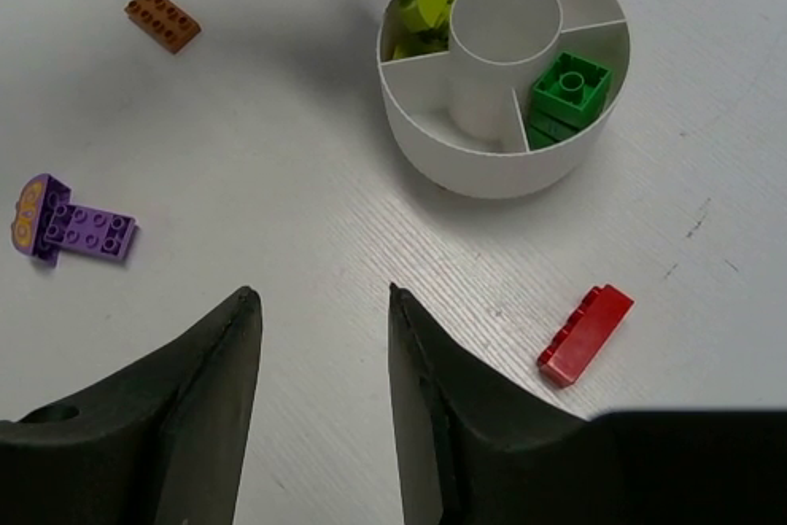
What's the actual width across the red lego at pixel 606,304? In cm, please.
2.3

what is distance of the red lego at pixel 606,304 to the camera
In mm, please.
373

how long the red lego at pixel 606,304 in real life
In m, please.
0.067

